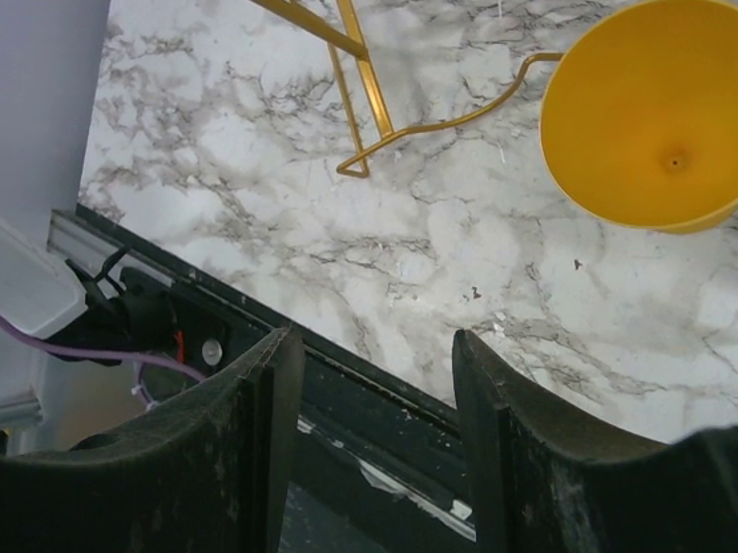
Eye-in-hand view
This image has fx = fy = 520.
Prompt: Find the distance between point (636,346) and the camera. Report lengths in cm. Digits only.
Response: 33.4

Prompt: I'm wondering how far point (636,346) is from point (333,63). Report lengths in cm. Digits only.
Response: 34.5

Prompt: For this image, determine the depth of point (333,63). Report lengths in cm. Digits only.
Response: 47.0

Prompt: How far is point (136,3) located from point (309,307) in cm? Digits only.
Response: 44.9

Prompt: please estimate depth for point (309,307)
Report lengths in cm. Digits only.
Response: 49.4

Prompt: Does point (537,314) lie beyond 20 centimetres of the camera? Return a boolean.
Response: True

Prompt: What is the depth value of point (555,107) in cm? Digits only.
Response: 20.5

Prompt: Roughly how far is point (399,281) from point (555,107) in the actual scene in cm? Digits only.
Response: 24.7

